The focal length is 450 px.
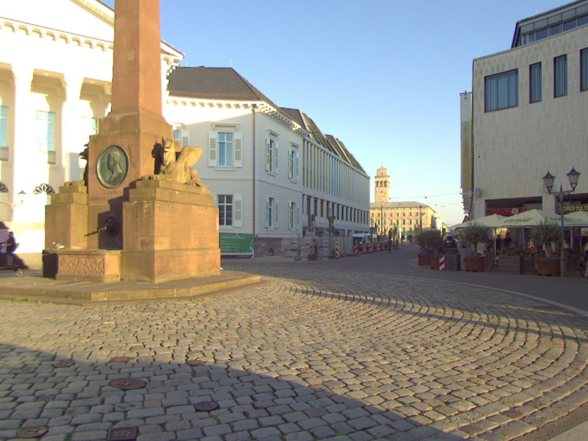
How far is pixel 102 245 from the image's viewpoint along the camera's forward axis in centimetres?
1022

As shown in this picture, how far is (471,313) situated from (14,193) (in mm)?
28887

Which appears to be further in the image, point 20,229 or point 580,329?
point 20,229

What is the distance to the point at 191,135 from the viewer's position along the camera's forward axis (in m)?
38.1

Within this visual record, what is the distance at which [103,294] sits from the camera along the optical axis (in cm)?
859

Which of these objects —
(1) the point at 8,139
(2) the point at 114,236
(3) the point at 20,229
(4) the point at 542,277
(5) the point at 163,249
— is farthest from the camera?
(1) the point at 8,139

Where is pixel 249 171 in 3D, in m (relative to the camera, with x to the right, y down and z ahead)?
(-3.93, -4.15, 38.99)

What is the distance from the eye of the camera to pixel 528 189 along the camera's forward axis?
1187 inches

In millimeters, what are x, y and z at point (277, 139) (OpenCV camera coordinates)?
(-1683, -7561, 43737)

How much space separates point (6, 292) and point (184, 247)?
3.95m

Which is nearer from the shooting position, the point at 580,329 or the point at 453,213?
the point at 580,329

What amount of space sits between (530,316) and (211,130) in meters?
33.6

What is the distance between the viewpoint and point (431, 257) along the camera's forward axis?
2570 centimetres

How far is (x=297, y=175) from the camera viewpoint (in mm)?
49004

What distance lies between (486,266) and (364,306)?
15954 mm

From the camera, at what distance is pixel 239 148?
38.9m

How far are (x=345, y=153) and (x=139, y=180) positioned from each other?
67931mm

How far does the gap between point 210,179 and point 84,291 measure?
99.9ft

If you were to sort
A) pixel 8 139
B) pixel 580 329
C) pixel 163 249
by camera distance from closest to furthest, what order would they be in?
pixel 580 329, pixel 163 249, pixel 8 139

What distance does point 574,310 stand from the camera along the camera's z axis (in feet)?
30.4

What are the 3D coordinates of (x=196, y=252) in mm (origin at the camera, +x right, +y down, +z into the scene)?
(-2593, 816, 11630)

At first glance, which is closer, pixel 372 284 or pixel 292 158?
pixel 372 284

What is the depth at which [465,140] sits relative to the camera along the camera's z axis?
38.1 metres
